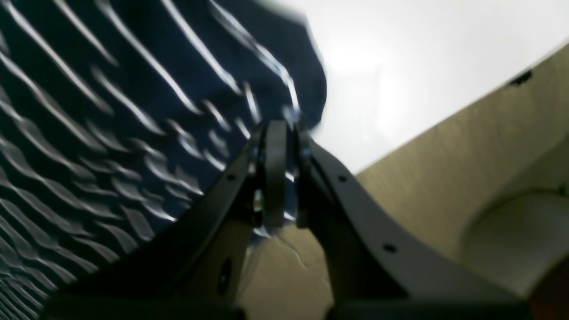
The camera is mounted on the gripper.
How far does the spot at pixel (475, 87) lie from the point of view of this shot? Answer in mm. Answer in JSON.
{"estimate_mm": 164}
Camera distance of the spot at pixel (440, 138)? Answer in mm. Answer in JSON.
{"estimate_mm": 1002}
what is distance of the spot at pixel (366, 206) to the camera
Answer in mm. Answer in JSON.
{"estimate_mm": 69}
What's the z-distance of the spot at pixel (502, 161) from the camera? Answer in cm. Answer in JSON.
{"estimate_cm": 105.0}
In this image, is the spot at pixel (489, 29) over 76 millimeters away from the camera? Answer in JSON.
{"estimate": true}
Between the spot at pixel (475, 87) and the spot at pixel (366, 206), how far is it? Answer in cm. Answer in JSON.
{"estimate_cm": 15.5}
